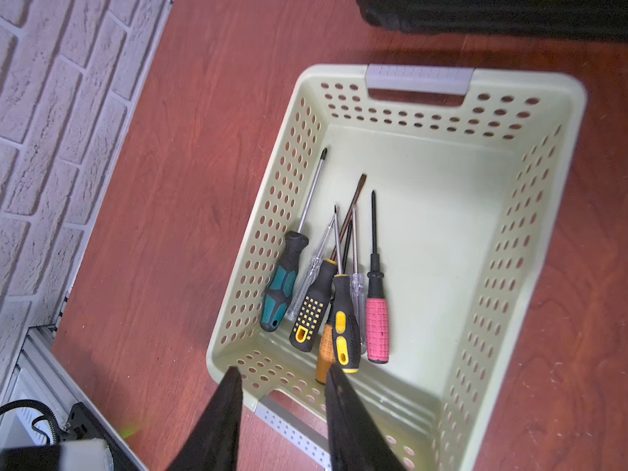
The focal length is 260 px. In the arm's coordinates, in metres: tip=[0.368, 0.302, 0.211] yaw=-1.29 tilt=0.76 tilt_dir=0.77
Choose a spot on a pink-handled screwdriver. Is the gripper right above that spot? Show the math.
Pink-handled screwdriver: pixel (376, 322)
Spot straight below the gripper: (366, 322)
Offset right in the picture ≈ 0.010 m
Offset up in the picture ≈ 0.001 m
Picture right, in the arm's axes = (cos(yaw), sin(yaw)) = (cos(-1.29), sin(-1.29)) = (0.277, -0.961)
Picture up, in the arm's axes = (-sin(yaw), cos(yaw)) = (0.961, 0.277)
Move = offset right · picture right + offset up · picture up = 0.010 · (0.277, -0.961) + 0.001 · (0.961, 0.277) = (0.004, -0.009) m
Goal = tip + move = (0.368, 0.302) + (0.004, -0.009) = (0.372, 0.293) m
Length of the move = √(0.004² + (-0.009)²) = 0.010 m
Lined up (within 0.02 m)? 0.010 < 0.02, so yes
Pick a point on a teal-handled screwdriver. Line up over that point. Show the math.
Teal-handled screwdriver: pixel (283, 285)
Spot straight below the gripper: (366, 322)
Offset right in the picture ≈ -0.086 m
Offset up in the picture ≈ 0.032 m
Picture right, in the arm's axes = (cos(yaw), sin(yaw)) = (cos(-1.29), sin(-1.29)) = (0.277, -0.961)
Picture up, in the arm's axes = (-sin(yaw), cos(yaw)) = (0.961, 0.277)
Move = offset right · picture right + offset up · picture up = -0.086 · (0.277, -0.961) + 0.032 · (0.961, 0.277) = (0.007, 0.092) m
Goal = tip + move = (0.368, 0.302) + (0.007, 0.092) = (0.375, 0.394) m
Length of the move = √(0.007² + 0.092²) = 0.092 m
Already lined up (within 0.02 m)? 0.092 ≥ 0.02, so no
